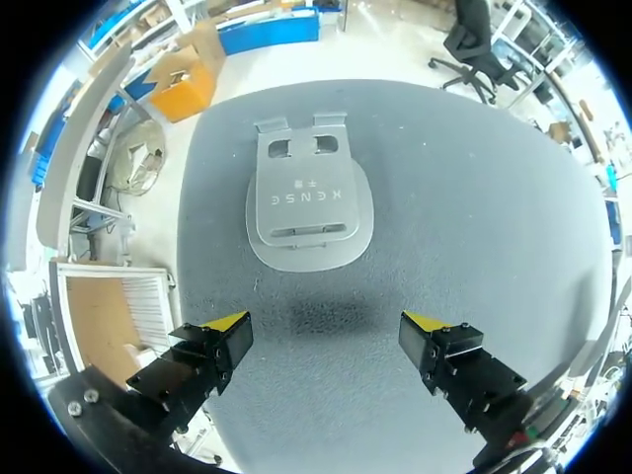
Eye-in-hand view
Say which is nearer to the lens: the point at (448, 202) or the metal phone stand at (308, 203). The metal phone stand at (308, 203).
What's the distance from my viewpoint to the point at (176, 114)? Estimated at 92.6 centimeters.
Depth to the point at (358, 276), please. That's 13.5 centimeters.
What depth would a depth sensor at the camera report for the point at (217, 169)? Roughly 14.3 centimeters from the viewpoint.
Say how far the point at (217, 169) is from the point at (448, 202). It's about 18.6 centimeters.
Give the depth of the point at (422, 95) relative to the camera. Maybe 15.6 centimeters.
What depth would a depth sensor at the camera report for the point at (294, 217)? The point at (294, 217) sits about 11.6 centimeters away.
